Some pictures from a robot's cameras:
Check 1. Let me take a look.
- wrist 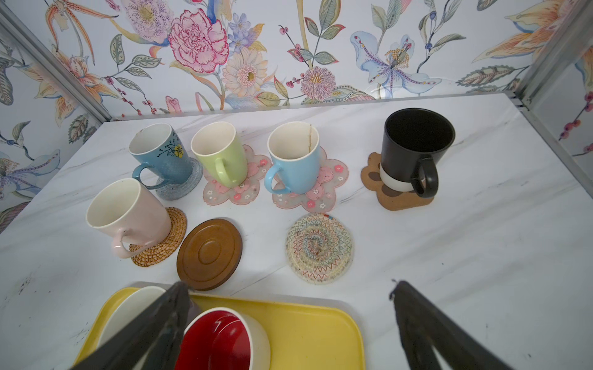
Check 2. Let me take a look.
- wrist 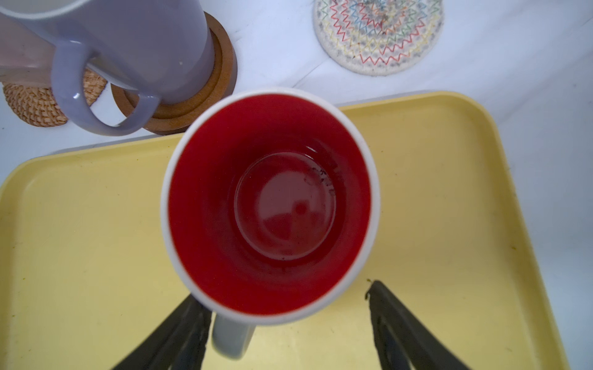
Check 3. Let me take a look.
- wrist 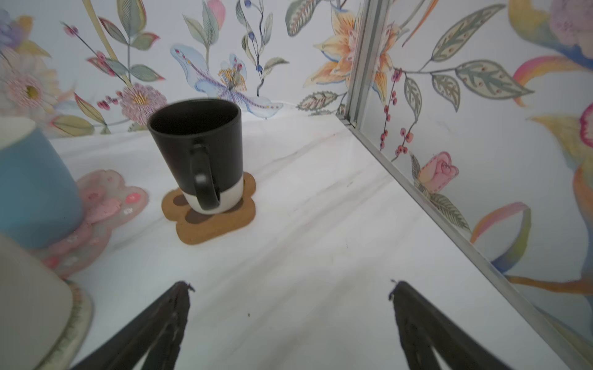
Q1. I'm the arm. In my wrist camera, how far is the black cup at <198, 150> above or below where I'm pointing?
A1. up 0.024 meters

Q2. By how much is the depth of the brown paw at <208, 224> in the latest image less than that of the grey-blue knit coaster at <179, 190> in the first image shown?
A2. 0.206 meters

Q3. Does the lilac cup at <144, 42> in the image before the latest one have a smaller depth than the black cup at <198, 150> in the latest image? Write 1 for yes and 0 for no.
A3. 1

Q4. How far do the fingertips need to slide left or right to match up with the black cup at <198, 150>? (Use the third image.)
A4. left 0.076 meters

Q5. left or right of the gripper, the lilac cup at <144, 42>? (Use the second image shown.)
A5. left

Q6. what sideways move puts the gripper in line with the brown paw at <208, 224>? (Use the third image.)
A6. left 0.088 meters

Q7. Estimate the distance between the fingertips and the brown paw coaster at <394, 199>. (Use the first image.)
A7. about 0.311 meters

